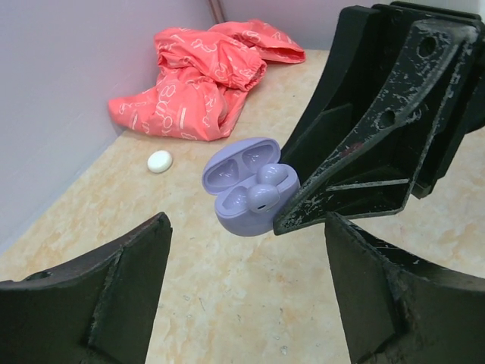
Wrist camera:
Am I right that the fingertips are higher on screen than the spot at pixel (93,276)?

Yes.

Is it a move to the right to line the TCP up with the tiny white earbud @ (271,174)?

yes

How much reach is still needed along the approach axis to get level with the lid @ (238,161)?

2.8cm in the pointing direction.

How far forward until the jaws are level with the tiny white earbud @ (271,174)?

Close to 2.1cm.

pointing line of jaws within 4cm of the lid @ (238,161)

yes

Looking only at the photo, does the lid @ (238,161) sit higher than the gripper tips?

Yes.

